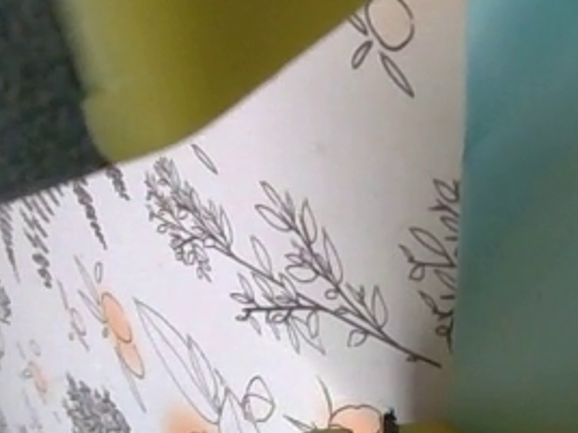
Measure how far point x=287, y=309 and point x=568, y=281 are from each other. Answer in m.
=> 0.047 meters.
How far from the camera would you say point x=378, y=29 is? Answer in m.
=> 0.075 meters.
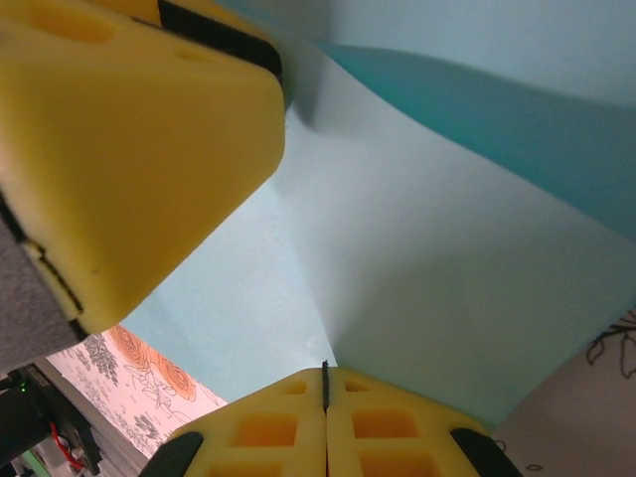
Measure how far point x=352, y=430 and point x=420, y=463 are from each other. Answer in m.
=> 0.011 meters.
How far from the camera would you say point x=385, y=334 is? Answer in m.
=> 0.083 meters.
